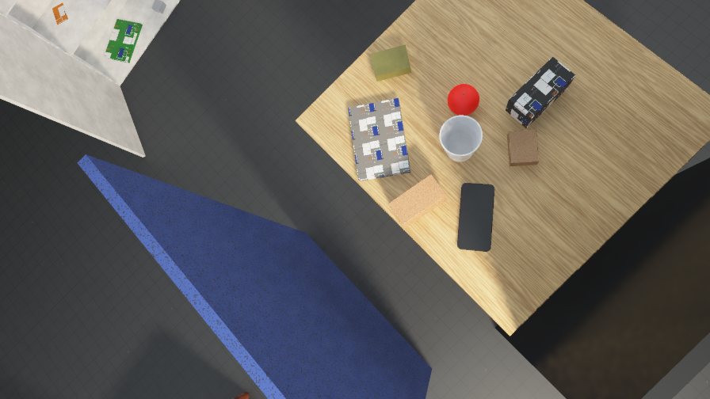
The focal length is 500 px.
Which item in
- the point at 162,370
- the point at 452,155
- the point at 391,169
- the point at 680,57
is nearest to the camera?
the point at 452,155

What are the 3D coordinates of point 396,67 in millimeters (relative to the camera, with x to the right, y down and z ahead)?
(98, -312, 1190)

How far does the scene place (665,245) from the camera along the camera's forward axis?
3.109ft

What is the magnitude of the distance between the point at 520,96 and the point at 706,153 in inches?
47.79

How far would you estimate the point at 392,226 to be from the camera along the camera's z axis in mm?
2023

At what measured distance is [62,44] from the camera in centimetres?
207.7

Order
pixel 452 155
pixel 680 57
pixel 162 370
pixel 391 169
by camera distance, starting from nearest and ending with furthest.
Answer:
pixel 452 155 → pixel 391 169 → pixel 680 57 → pixel 162 370

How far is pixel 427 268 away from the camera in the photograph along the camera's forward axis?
1.970 meters

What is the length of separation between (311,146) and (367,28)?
572 mm

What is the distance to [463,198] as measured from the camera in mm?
1134

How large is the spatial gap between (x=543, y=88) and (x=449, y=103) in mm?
199

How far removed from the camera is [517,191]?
1.123 metres

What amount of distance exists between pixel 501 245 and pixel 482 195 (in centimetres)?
11.9

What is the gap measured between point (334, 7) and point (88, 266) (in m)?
1.593

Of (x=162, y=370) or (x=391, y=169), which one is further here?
(x=162, y=370)

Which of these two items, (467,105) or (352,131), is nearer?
(467,105)

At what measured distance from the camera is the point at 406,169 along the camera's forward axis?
3.806 ft

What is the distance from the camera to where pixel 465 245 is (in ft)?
3.662

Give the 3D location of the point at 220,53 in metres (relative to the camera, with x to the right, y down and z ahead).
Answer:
(-0.614, -0.668, 2.300)

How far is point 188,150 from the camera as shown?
7.376 feet

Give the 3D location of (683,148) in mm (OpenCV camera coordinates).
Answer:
(701, -109, 1074)

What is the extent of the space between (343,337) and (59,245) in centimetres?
170.5
